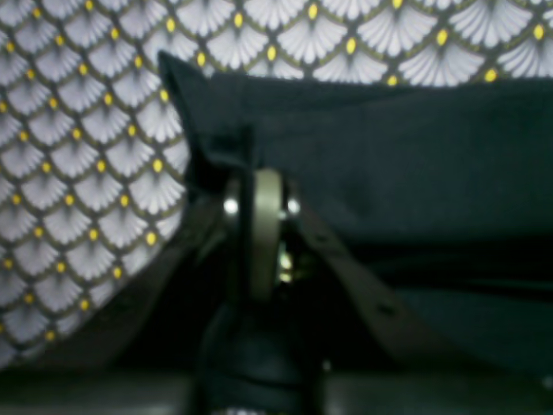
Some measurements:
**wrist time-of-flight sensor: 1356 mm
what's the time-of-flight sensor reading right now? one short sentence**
the time-of-flight sensor reads 1356 mm.

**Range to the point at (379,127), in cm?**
14.6 centimeters

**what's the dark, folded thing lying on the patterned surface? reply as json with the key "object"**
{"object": "dark cloth"}

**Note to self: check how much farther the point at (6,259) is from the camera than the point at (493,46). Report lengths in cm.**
3.6 centimeters

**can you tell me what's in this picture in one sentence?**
a blurry dark gripper is over a dark, folded piece of fabric lying on a surface with a white fan-like pattern and yellow dots.

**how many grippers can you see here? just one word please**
one

